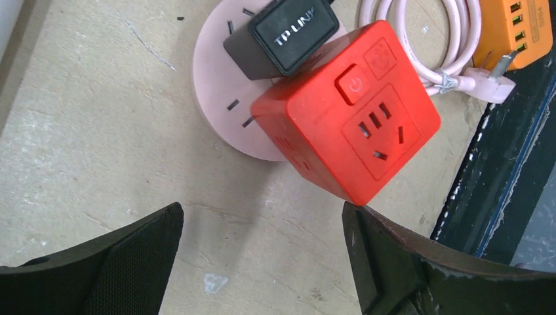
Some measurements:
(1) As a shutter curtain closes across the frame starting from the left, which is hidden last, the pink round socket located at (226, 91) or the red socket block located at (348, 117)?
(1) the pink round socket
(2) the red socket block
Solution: 2
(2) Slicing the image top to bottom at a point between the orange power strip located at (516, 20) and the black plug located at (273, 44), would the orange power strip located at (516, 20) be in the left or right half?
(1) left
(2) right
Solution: 2
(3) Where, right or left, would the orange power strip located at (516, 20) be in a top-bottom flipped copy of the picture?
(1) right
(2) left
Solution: 1
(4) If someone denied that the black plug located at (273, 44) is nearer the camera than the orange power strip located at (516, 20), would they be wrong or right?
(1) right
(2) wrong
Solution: 2
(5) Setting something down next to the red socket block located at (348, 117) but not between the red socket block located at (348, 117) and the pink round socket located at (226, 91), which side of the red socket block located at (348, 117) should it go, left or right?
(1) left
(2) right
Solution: 2
